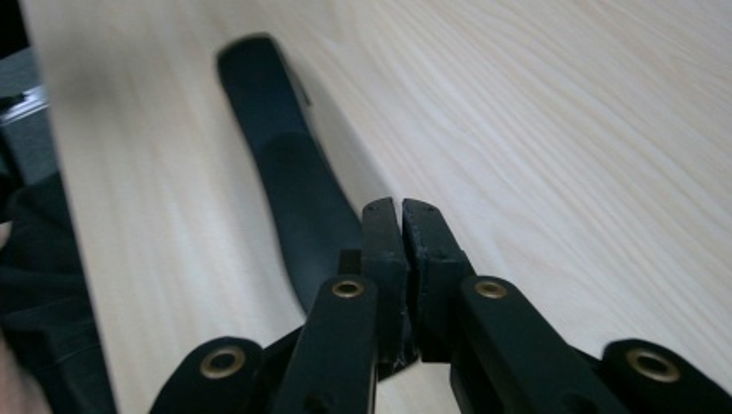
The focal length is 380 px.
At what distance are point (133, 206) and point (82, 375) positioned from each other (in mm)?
110

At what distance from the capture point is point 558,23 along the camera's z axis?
289 millimetres

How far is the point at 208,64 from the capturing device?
1.017 ft

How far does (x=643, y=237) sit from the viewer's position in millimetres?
221

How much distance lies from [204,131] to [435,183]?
0.582 feet

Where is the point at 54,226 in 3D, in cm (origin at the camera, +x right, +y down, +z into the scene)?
(-22.8, 1.5, 27.3)

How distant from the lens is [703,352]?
195 mm

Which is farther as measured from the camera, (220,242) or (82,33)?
(82,33)

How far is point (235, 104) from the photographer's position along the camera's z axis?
0.237 metres

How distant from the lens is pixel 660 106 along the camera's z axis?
0.253 meters

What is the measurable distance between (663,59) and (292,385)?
1.110 feet

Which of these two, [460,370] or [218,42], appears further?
[218,42]

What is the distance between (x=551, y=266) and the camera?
220 millimetres

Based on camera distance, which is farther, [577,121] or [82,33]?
[82,33]

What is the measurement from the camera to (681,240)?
0.218 metres

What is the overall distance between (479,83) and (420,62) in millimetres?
48

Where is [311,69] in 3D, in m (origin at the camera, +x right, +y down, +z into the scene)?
(-0.042, -0.108, 0.296)
